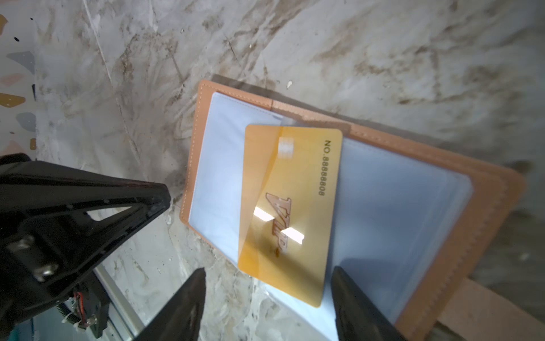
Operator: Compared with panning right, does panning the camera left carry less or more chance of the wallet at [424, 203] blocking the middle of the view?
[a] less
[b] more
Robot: [a]
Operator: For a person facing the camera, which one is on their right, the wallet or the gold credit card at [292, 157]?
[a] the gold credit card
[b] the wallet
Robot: [a]
